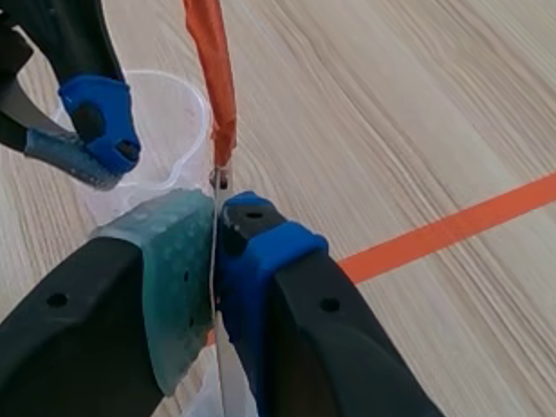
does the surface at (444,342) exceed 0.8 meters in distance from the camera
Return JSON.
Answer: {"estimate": false}
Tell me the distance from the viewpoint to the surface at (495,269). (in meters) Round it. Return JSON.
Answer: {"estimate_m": 0.45}
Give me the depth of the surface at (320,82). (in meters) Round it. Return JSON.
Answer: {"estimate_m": 0.55}
